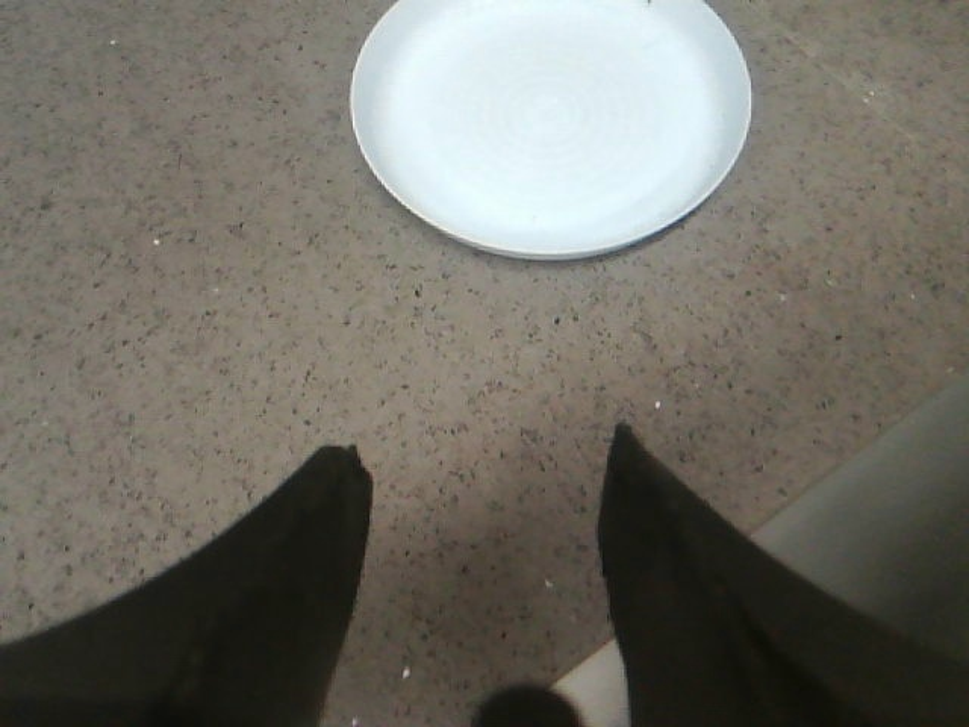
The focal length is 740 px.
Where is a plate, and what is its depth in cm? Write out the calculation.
Pixel: (556, 129)
Endpoints: (355, 129), (747, 129)
Size in the image = 747 - 355 = 392 px
Physical size: about 17.7 cm
Depth = focal length * physical size / size in the image = 740 * 17.7 / 392 = 33.4 cm
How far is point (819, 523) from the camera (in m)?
0.280
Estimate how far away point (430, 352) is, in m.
0.312
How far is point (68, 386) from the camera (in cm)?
31.0
